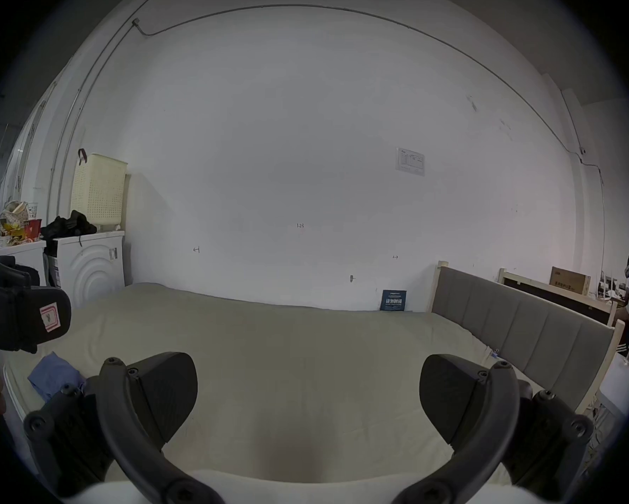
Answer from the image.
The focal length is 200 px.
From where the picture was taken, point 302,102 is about 1061 mm away.
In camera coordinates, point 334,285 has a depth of 1193 mm.
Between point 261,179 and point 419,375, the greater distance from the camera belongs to point 261,179.
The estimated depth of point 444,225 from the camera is 1195 mm.
